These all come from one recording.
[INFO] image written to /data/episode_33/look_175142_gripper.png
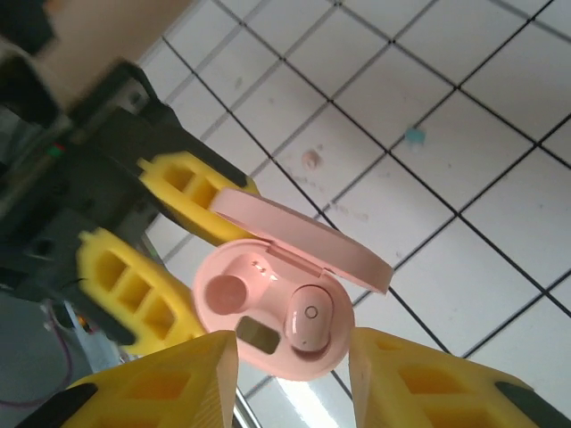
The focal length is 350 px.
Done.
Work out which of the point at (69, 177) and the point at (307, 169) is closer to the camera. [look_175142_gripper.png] point at (69, 177)
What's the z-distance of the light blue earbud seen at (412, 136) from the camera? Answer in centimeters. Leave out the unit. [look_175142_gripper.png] 38.3
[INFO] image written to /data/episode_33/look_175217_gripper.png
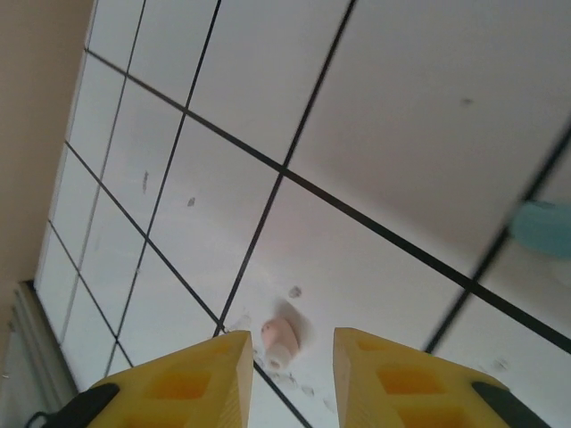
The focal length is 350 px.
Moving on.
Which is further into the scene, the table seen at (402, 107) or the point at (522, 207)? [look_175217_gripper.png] table seen at (402, 107)
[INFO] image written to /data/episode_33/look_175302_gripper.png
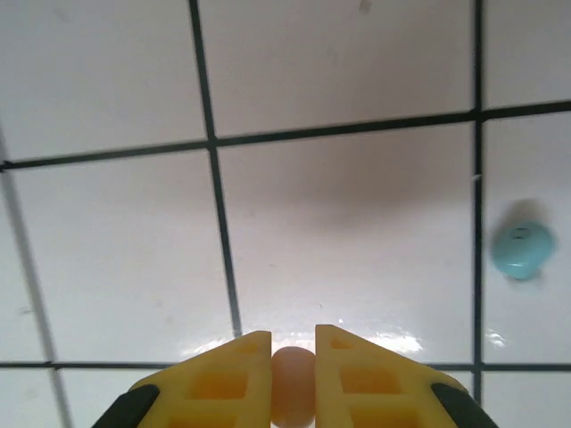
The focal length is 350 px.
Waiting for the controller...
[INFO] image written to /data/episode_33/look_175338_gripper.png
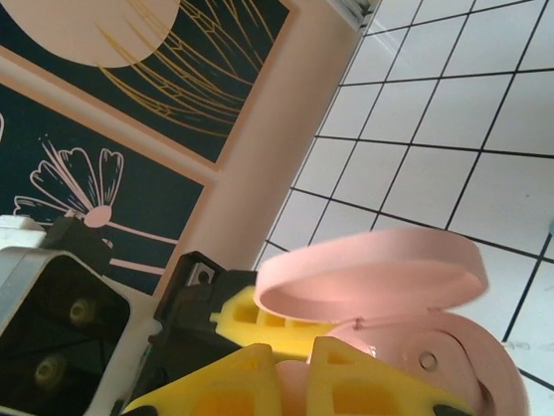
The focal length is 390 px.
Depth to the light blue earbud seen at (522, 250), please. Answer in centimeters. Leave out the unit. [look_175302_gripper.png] 11.9
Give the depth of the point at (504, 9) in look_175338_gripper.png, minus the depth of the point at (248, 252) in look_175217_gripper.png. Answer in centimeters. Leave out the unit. 29.5
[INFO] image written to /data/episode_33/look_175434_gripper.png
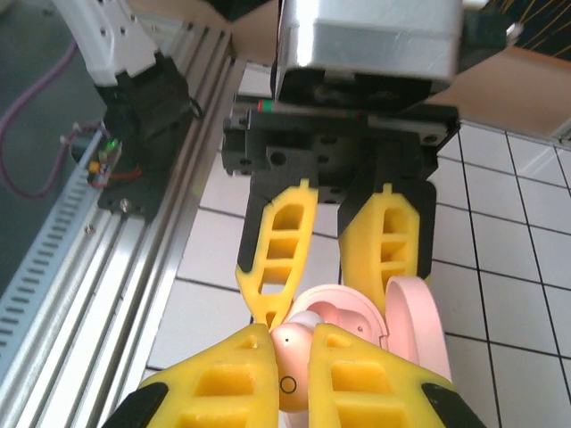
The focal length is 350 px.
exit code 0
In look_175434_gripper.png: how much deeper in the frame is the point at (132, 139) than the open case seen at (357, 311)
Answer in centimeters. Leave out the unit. 26.4
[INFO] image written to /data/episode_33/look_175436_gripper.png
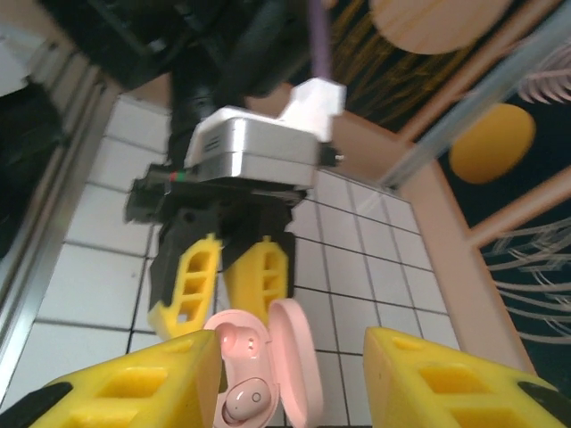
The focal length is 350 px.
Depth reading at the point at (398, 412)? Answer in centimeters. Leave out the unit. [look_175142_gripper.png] 5.5
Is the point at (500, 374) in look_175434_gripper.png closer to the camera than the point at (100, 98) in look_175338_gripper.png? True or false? True.
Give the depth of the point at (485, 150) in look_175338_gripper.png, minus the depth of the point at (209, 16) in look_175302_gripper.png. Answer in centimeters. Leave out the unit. 30.3
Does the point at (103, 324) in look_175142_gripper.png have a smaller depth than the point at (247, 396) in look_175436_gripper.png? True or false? True.
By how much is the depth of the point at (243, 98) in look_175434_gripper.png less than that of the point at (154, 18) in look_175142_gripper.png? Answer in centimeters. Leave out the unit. 44.1
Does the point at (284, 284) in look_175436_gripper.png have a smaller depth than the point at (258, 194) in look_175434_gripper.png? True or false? False.
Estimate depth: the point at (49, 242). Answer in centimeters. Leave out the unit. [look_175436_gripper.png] 42.1
